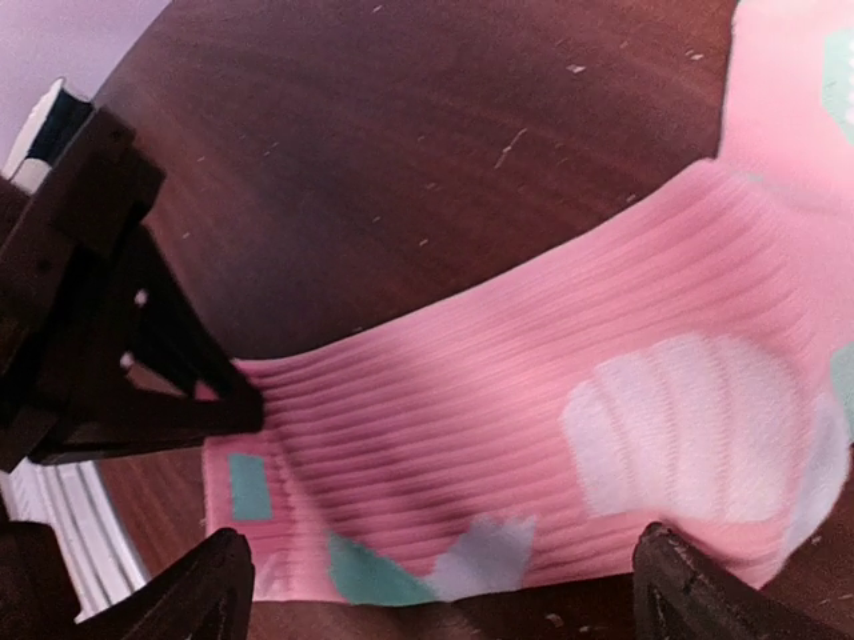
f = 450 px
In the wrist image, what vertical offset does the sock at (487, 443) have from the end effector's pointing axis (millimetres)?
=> up 9 mm
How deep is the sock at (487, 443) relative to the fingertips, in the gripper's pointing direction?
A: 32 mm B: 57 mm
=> A
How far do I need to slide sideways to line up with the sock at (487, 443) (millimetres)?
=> right 13 mm
